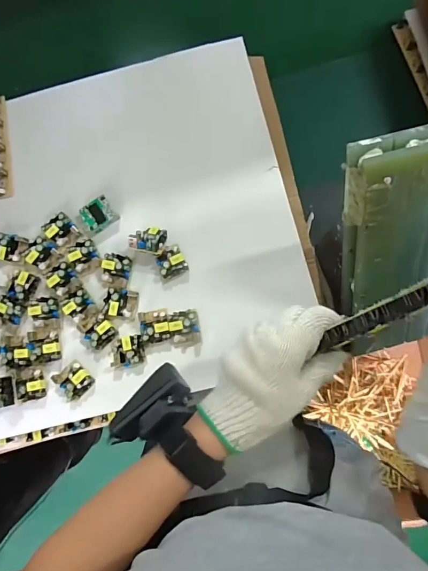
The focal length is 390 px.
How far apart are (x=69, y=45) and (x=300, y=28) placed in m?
0.435

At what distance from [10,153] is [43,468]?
57.1 cm

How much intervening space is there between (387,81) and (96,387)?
0.555 m

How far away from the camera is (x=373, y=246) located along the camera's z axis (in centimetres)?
36.0

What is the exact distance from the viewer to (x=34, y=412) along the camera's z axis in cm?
45.2

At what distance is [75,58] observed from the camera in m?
0.686

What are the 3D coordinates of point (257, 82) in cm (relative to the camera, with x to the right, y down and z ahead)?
(5.6, -25.9, 50.0)

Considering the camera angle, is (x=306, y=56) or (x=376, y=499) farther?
(x=306, y=56)

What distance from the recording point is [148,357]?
0.457 metres

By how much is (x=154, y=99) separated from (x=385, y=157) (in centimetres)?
31.8

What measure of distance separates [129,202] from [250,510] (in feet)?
1.184

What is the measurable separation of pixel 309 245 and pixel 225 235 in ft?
0.337

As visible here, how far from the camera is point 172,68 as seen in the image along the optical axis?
497mm

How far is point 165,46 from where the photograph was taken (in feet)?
2.439

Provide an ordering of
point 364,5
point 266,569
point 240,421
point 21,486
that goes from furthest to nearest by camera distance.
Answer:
point 364,5 > point 21,486 > point 240,421 > point 266,569

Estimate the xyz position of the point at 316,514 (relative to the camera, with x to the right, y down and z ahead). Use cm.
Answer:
(7.3, 16.4, 27.9)

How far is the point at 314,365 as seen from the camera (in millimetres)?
325

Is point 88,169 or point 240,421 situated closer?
point 240,421

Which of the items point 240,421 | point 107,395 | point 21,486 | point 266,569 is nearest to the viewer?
point 266,569

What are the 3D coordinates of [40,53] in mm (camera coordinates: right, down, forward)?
(-286, -383, 648)

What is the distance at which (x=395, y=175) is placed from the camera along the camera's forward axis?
1.039 feet

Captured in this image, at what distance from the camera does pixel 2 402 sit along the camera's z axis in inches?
17.20

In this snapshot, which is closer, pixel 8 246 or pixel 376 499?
pixel 376 499
